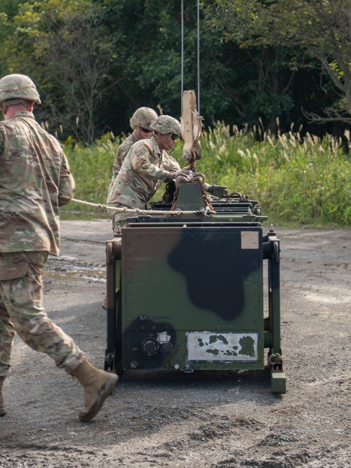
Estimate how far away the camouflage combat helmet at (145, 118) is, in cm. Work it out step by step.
Endpoints: (130, 118), (156, 118)
Real size ≈ 24.9 cm
Size in the image = 156 − 130 = 26 px
Focal length ≈ 890 px
Distance = focal length × real size / size in the image = 890 × 24.9 / 26 = 852.3 cm
